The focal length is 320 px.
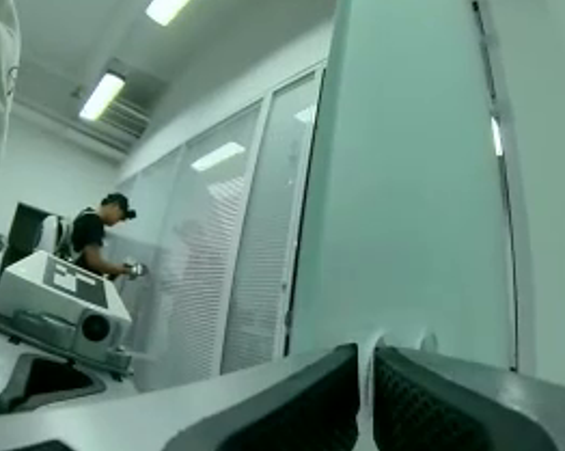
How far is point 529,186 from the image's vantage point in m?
0.687

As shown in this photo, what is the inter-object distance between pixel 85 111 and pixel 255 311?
3.406 metres

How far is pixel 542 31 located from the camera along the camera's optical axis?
2.316 feet

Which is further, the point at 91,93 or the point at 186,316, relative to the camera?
the point at 91,93

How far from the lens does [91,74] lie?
3.936m

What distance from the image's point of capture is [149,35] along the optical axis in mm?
3294

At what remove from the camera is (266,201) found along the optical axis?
1.645 metres

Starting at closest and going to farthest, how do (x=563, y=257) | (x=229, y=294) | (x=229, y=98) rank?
(x=563, y=257), (x=229, y=294), (x=229, y=98)

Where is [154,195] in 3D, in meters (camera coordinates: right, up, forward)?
(-1.224, 0.266, 3.111)

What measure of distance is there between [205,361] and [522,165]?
67.38 inches

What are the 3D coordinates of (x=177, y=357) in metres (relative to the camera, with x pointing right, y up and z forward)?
(-0.653, -0.802, 1.991)

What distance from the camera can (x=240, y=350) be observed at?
1.518 m

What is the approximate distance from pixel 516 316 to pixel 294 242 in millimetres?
908

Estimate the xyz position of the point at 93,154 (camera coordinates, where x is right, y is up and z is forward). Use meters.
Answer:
(-2.892, 0.995, 4.744)

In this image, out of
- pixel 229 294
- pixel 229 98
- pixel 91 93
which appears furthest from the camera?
pixel 91 93

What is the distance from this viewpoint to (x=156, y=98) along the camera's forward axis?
4.433 meters

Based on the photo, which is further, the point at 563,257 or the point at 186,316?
the point at 186,316

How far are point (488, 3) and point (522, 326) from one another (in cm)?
113.5

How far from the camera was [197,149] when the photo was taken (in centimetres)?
257.1

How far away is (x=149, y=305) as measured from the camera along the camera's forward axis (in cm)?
252.7

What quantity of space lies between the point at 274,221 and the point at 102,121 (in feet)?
13.181

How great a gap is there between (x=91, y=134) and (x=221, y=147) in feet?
11.125
